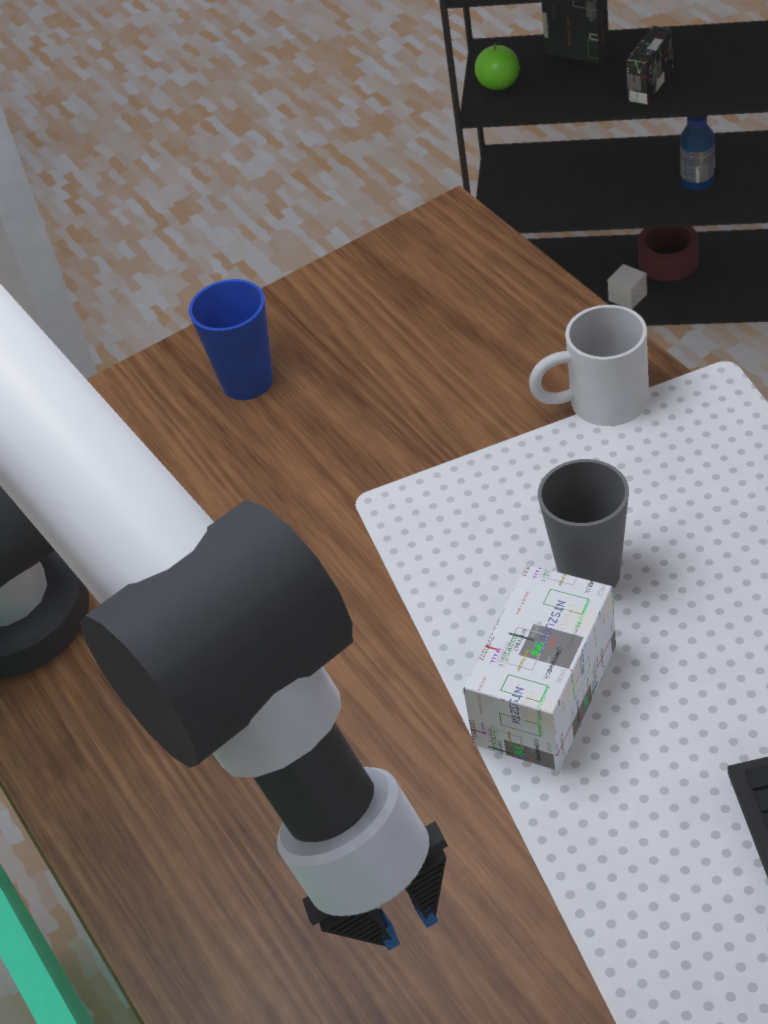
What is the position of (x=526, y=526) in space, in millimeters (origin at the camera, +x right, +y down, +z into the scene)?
(117, 12, 1393)

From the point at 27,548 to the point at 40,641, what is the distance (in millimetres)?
85

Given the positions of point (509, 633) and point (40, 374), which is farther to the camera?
point (509, 633)

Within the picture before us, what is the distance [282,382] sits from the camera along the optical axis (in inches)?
61.08

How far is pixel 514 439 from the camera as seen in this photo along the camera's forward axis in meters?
1.461

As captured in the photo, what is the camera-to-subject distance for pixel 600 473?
1.302m

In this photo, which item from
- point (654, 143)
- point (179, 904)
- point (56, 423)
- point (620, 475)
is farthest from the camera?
point (654, 143)

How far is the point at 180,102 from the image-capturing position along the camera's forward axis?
3363 millimetres

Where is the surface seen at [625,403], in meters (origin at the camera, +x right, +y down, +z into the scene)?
(0.205, -0.092, 1.439)

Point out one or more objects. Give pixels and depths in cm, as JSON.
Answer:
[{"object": "cup", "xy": [586, 503], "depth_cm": 132.7}]

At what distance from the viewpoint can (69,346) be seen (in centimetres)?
240.5

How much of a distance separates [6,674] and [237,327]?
0.356 metres

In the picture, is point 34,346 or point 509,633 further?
point 509,633

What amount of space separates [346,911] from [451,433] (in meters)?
0.611

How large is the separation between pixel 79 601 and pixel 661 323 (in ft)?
5.170

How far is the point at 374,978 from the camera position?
1.143 metres

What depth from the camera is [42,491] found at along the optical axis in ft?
2.979

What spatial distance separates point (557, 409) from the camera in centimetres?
147.9
